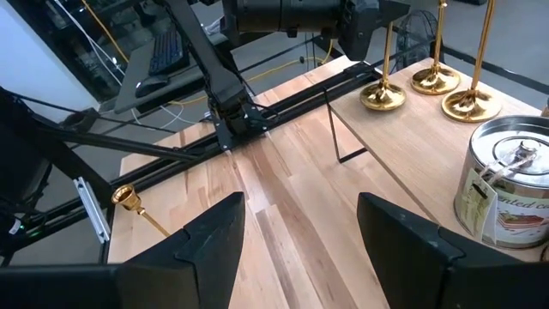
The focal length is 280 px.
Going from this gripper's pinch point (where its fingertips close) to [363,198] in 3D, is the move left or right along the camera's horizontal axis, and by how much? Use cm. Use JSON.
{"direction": "right", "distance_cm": 2.0}

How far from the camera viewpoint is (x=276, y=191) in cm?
56.0

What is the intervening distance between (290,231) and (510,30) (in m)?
2.72

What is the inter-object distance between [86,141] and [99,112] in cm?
328.8

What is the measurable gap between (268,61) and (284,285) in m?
2.82

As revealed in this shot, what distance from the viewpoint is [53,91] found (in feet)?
9.60

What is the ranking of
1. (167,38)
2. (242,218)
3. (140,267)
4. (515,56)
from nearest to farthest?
(140,267) < (242,218) < (167,38) < (515,56)

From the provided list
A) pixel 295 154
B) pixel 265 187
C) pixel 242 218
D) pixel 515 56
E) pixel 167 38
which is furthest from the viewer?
pixel 515 56

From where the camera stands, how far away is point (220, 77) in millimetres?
593

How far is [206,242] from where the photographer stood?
0.216 feet

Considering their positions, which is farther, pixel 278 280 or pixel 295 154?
pixel 295 154

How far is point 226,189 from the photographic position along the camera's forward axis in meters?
0.60

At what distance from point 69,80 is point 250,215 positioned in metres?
3.45

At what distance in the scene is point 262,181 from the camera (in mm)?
591

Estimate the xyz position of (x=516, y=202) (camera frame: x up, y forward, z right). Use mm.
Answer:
(-36, 204, 176)

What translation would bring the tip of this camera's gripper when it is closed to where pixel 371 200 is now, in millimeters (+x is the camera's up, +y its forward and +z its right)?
(3, -15, 21)

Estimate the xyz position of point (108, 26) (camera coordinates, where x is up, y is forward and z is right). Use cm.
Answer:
(138.0, 296.2, -185.1)

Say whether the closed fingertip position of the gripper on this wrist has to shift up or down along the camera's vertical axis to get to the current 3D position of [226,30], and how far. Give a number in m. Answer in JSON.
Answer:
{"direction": "up", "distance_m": 0.162}

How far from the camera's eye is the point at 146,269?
0.131 ft

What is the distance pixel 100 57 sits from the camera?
122.05 inches

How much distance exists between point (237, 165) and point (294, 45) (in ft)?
8.84

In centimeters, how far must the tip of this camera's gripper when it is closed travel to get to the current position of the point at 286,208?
42.3

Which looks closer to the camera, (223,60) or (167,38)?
(223,60)

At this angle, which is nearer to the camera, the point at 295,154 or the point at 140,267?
the point at 140,267

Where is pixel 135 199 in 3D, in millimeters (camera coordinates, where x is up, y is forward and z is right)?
(-64, 389, -205)

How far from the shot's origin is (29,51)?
2.69 metres

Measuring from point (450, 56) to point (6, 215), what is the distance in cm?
268.8
